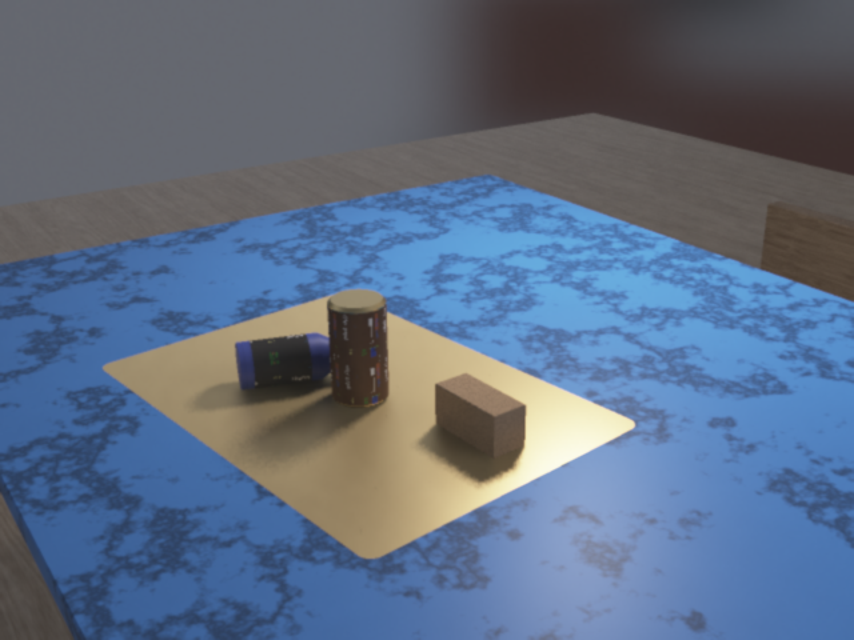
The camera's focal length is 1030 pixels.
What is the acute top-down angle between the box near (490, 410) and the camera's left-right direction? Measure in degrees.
53
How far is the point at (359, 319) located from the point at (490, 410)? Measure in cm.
17.9
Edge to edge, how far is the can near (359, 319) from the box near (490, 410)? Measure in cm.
7.6
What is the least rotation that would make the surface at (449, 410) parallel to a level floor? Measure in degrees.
90
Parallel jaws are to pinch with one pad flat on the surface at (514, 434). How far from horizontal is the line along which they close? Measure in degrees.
0
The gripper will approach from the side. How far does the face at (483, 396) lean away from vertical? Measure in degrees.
90
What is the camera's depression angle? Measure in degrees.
23
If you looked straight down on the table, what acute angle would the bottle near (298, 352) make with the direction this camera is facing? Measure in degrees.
74
